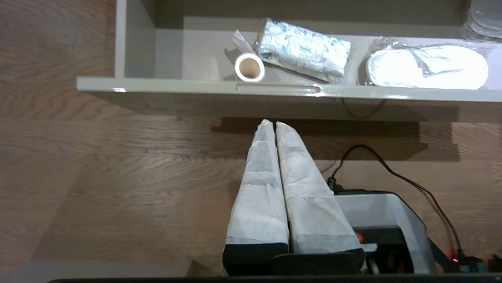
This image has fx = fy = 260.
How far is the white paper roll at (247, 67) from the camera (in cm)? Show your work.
Real size: about 5.7 cm
Opposite edges: (234, 67), (264, 67)
Size in the image = 264 - 234 = 30 px
Distance from the camera = focal length * real size / size in the image = 260 * 5.7 / 30 = 49.4 cm
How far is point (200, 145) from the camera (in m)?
0.956
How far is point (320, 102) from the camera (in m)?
0.422
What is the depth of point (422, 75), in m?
0.565
